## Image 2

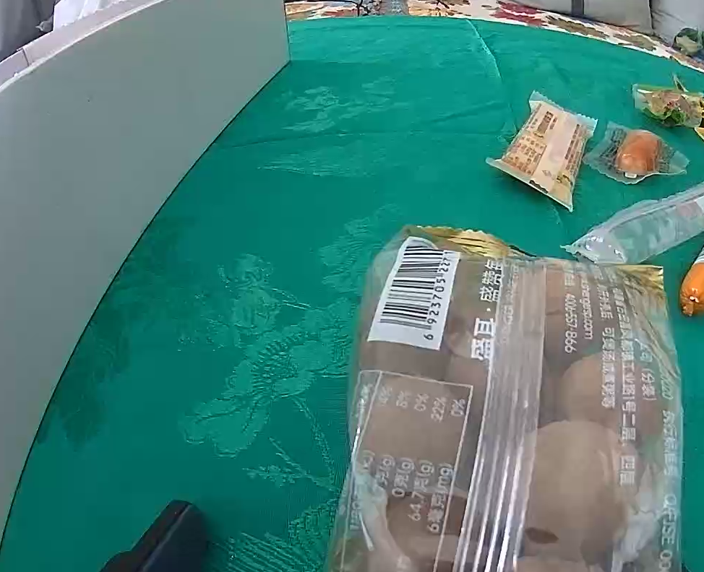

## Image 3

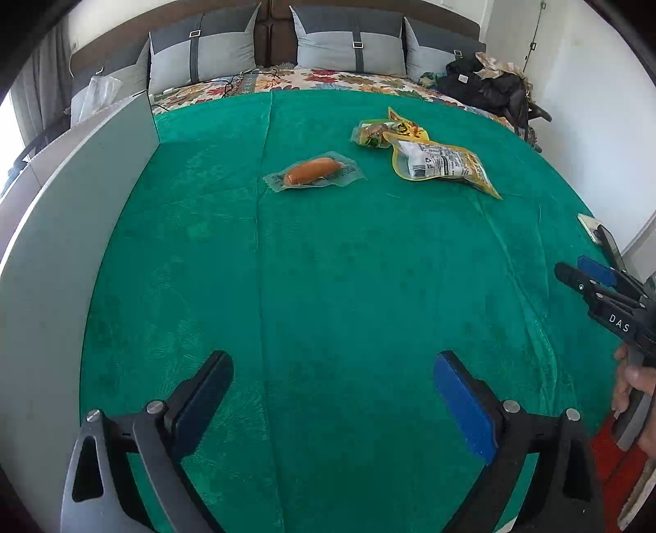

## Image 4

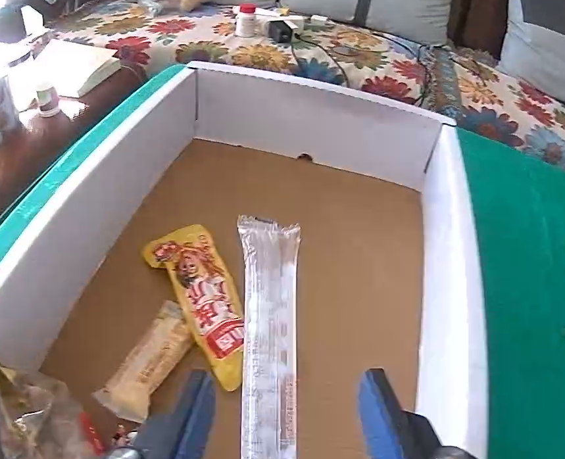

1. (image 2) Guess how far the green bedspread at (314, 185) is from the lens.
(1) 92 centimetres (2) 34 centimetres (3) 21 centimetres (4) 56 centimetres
(3)
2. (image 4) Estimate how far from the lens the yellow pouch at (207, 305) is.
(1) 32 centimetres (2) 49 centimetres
(1)
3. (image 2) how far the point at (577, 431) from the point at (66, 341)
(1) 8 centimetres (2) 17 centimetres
(2)
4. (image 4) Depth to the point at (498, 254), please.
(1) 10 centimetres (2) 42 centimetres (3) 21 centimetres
(2)
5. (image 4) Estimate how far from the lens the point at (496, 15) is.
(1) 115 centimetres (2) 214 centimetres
(1)
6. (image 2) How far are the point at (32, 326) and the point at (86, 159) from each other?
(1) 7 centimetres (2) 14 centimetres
(1)
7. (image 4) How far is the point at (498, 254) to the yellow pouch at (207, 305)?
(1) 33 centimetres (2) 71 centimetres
(1)
